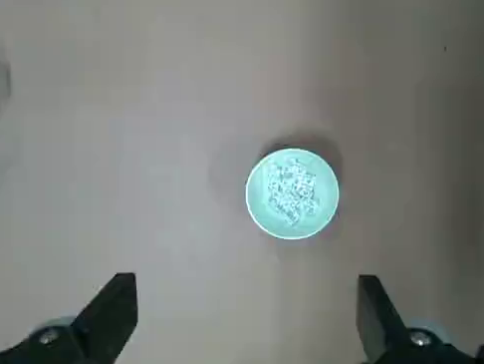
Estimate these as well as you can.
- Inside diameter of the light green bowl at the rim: 12.5 centimeters
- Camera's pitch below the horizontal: 78°
